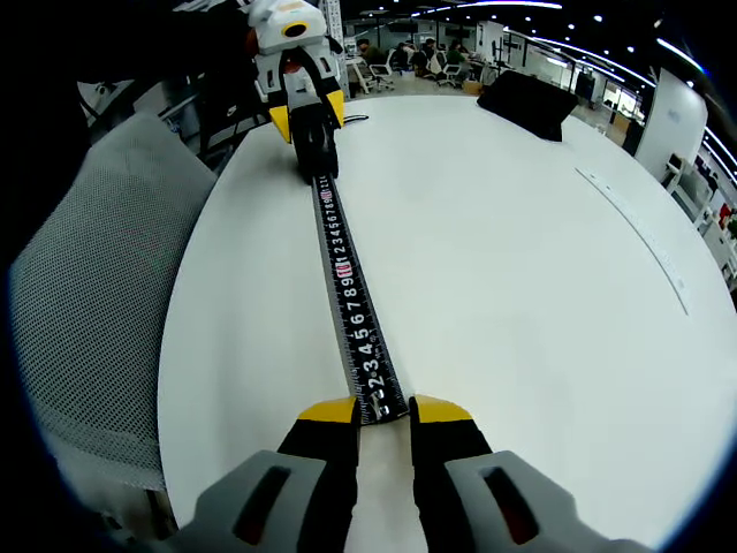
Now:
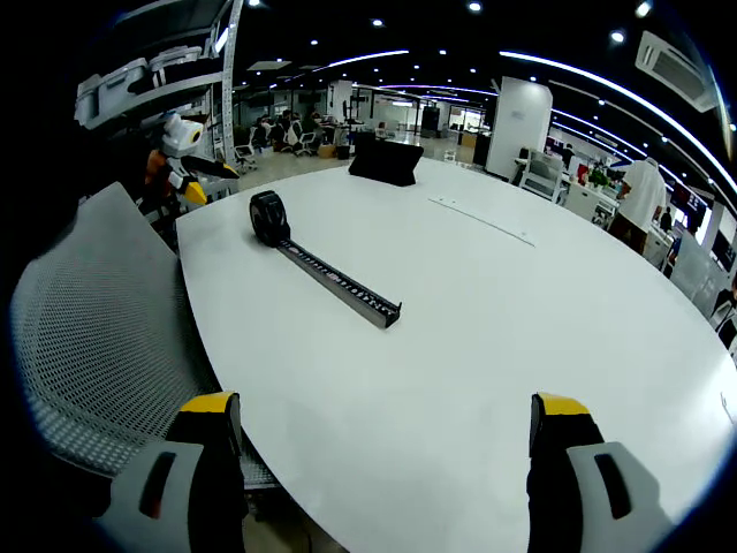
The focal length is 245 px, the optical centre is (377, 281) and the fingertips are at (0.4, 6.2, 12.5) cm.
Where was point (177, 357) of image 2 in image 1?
[148, 306]
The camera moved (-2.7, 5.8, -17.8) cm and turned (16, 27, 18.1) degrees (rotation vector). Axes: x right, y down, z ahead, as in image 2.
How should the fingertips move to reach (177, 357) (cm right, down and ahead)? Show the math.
In image 1: (148, 306)
Lens distortion: too large to triangulate
Depth by eye ≈ 20.3 cm
Right of the camera ≈ -23.3 cm
Down from the camera ≈ 8.9 cm
From the fingertips = (right, down, depth) - fingertips = (-23.3, 8.9, 20.3) - (0.4, 6.2, 12.5) = (-23.7, 2.7, 7.8) cm
Is that point where the fingertips would close? no
